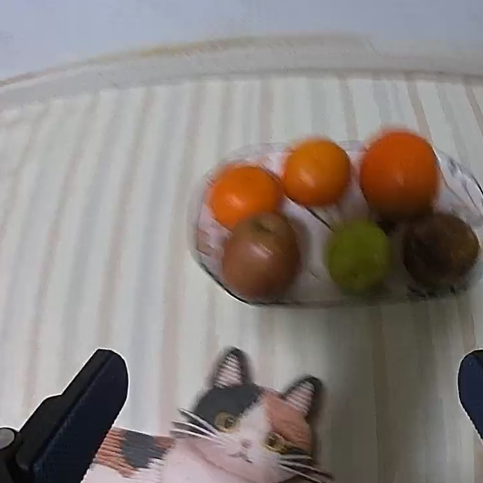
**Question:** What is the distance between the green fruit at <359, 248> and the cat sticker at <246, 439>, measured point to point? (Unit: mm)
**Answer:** About 178 mm

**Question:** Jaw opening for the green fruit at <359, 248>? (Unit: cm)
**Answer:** About 5 cm

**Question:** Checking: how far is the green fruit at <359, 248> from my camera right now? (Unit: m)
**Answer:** About 0.31 m

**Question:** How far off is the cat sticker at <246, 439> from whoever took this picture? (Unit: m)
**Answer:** About 0.29 m

